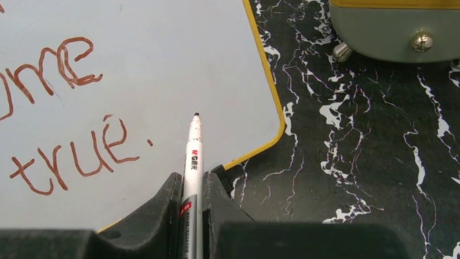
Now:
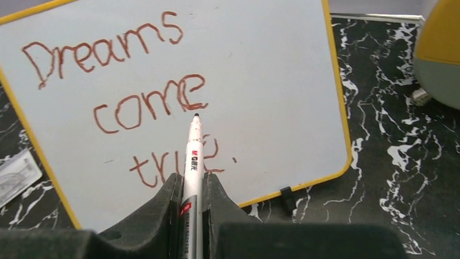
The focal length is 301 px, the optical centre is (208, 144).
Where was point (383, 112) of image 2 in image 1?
[309, 73]
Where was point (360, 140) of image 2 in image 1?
[290, 105]
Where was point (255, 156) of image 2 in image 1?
[175, 134]
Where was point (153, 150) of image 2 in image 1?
[39, 145]
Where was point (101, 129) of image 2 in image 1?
out of view
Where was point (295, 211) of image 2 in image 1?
[233, 193]
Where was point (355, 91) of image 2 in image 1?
[277, 55]
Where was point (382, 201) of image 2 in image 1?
[323, 164]
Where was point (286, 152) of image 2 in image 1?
[210, 123]
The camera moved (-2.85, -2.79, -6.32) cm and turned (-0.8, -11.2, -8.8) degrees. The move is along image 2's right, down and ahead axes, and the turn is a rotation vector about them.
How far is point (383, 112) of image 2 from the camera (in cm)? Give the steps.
In image 1: (309, 73)
Lens distortion: small
With the camera's turn undone = (309, 73) rotated by (0.8, 11.2, 8.8) degrees = (392, 84)
Shift in y = 84 - 112 = -28 px
Pixels from centre = 84 - 144 = -60 px
Depth = (focal length · move down - pixels from centre · move ahead) / shift = (301 · (-2.79) - (-60) · (-6.32)) / (-28) = (-839.79 - 379.2) / (-28) = -1218.99 / (-28) = 43.5 cm
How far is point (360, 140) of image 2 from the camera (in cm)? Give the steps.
In image 1: (290, 105)
Lens distortion: small
With the camera's turn undone = (290, 105) rotated by (0.8, 11.2, 8.8) degrees = (364, 116)
Shift in y = 116 - 140 = -24 px
Pixels from centre = 116 - 144 = -28 px
Depth = (focal length · move down - pixels from centre · move ahead) / shift = (301 · (-2.79) - (-28) · (-6.32)) / (-24) = (-839.79 - 176.96) / (-24) = -1016.75 / (-24) = 42.4 cm
